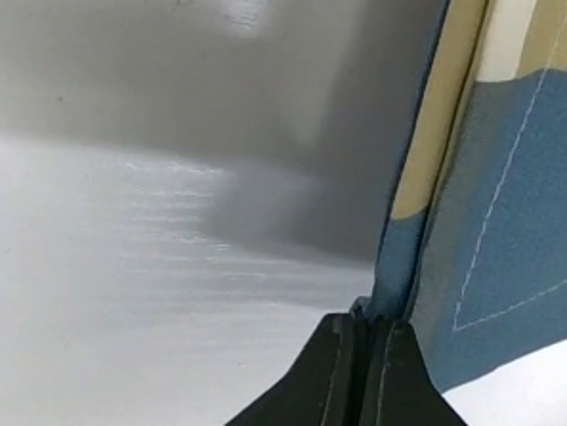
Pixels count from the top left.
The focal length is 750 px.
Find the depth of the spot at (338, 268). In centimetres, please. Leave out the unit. 18.9
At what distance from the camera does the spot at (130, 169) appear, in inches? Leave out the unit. 5.9
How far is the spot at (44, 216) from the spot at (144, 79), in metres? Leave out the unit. 0.035
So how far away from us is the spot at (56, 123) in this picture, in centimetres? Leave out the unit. 13.8
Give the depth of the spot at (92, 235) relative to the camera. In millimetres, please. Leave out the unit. 157
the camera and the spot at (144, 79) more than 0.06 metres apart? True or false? true
